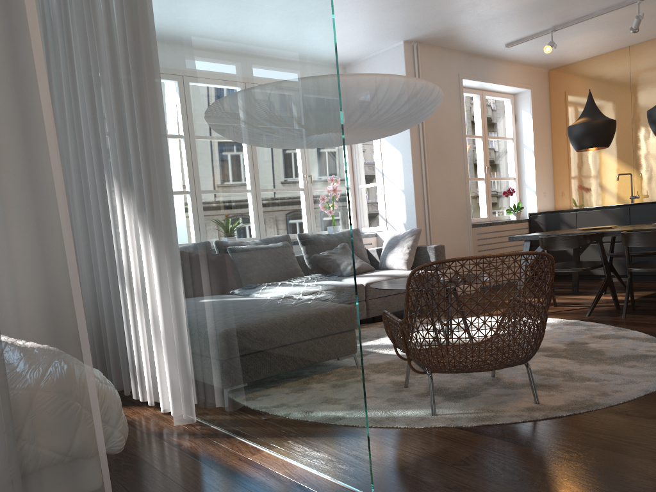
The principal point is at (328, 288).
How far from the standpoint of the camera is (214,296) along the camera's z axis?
98.6 inches

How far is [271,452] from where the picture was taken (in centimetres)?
230

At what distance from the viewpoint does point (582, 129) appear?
506 cm

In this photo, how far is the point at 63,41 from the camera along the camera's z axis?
334cm

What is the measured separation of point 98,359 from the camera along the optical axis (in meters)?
3.54

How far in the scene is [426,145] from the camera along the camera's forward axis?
6.20m

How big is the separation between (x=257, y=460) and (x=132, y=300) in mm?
1237

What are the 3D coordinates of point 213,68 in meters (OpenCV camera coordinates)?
(-0.46, -0.88, 2.26)

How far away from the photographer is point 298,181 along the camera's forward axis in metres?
1.92

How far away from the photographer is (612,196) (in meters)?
7.26

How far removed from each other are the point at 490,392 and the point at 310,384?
1.19 metres

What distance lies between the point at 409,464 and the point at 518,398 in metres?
0.87

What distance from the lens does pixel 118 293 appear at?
10.4 feet

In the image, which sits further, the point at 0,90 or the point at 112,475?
the point at 112,475

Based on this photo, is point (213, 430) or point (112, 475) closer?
point (112, 475)

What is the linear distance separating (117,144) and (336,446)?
74.2 inches

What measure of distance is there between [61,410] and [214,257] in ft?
4.25

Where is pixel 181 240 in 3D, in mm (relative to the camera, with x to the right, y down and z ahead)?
(-695, -228, 2691)

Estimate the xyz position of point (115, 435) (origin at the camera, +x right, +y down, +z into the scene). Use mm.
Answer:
(-641, 443, 1709)

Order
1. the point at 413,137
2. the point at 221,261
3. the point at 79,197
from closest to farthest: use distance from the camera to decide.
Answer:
the point at 221,261
the point at 79,197
the point at 413,137

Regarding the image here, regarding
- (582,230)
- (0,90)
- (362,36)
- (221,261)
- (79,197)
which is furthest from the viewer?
(362,36)

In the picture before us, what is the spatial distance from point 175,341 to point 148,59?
48.9 inches
